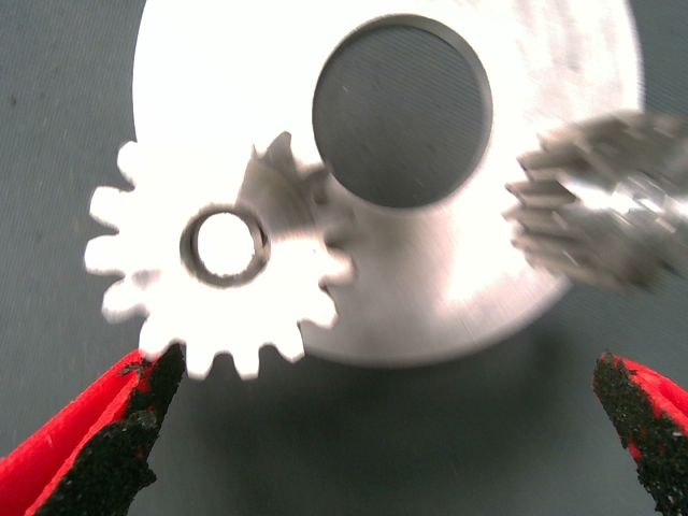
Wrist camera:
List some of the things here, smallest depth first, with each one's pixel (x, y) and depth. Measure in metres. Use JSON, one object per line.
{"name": "silver metal gear", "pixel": [278, 302], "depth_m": 0.077}
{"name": "silver metal gear", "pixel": [603, 201], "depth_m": 0.088}
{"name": "round metal disc", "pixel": [443, 278], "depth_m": 0.124}

